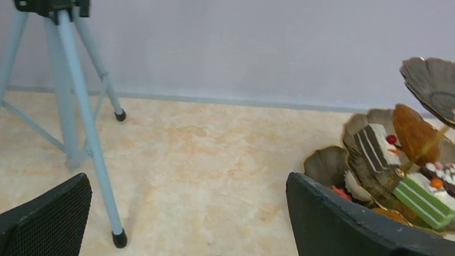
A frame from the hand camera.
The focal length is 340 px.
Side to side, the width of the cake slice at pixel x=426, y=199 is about 4.2 cm.
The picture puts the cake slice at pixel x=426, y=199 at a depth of 41.6 cm.
